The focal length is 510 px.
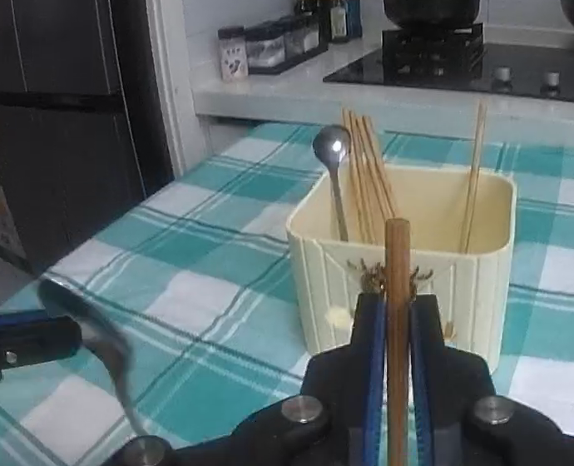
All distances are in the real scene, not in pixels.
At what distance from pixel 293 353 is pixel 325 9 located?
1.020 metres

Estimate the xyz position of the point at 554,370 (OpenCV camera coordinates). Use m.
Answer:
(0.204, 0.115, 0.354)

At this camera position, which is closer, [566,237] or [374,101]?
[566,237]

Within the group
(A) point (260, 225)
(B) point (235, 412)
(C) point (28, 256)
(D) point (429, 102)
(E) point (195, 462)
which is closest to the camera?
(E) point (195, 462)

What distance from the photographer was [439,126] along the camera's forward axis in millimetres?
752

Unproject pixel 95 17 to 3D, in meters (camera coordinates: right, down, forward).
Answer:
(-0.424, -0.430, 0.959)

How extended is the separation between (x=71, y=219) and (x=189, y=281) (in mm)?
996

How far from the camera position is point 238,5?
3.383ft

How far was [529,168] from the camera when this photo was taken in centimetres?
63.8

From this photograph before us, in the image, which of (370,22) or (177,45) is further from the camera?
(370,22)

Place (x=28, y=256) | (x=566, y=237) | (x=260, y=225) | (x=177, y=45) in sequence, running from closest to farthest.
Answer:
(x=566, y=237)
(x=260, y=225)
(x=177, y=45)
(x=28, y=256)

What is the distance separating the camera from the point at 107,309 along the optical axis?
50.5 cm

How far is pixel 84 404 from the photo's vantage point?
0.396 metres

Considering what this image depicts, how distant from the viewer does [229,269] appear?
0.543 metres

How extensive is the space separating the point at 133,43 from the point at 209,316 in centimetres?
65.5

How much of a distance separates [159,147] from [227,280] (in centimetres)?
56.6

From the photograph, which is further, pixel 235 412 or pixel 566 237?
pixel 566 237

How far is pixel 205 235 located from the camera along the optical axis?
2.006 feet

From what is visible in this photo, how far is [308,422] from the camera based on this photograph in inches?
3.04

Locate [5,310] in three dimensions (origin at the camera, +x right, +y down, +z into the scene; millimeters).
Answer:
(-322, 94, 512)

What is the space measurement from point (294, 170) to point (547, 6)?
818mm

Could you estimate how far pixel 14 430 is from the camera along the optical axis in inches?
14.57

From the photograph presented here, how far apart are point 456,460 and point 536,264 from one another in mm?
459
